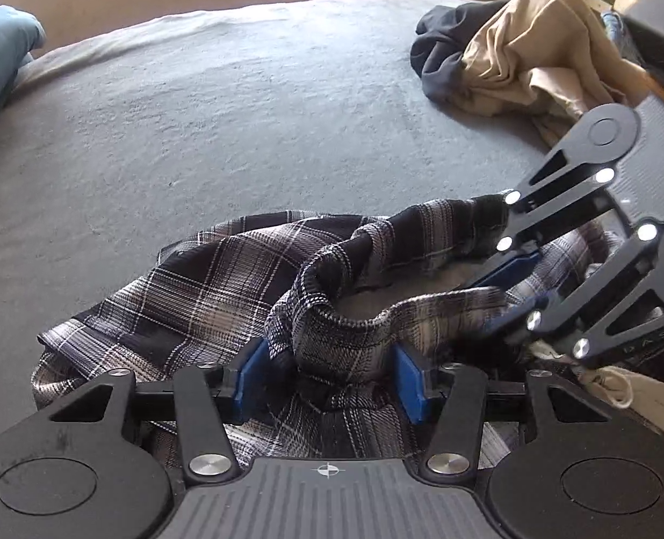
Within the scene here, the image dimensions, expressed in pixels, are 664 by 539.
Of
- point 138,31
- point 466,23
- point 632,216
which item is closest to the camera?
point 632,216

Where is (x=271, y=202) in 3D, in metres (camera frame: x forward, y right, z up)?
(0.285, -0.044, 0.049)

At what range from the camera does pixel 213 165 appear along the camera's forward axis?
30.7 cm

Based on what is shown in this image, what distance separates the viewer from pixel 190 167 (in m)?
0.304

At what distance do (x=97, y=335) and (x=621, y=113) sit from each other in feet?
0.906

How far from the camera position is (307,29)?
49.8cm

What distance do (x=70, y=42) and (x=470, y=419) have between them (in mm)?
1301

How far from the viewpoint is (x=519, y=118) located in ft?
1.254

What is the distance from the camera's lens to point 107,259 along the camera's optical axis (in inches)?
9.57

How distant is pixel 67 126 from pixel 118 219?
0.599 ft

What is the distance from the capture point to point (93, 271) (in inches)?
9.31

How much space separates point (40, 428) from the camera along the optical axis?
6.0cm

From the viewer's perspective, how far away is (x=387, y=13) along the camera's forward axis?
1.825 ft

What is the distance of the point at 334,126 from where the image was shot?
0.351 metres

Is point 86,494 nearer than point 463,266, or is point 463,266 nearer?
point 86,494

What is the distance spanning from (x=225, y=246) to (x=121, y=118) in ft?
0.902

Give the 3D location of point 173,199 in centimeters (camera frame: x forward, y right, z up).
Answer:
(28.1, -12.0, 5.3)

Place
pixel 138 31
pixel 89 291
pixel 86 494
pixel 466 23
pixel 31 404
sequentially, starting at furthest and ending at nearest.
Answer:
pixel 138 31
pixel 466 23
pixel 89 291
pixel 31 404
pixel 86 494

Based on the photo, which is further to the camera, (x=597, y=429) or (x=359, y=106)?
(x=359, y=106)

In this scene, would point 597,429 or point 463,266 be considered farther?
point 463,266

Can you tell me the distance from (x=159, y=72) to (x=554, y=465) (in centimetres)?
51.1

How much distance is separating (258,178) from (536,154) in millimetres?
272

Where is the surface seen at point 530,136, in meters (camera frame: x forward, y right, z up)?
(0.367, 0.211, 0.140)
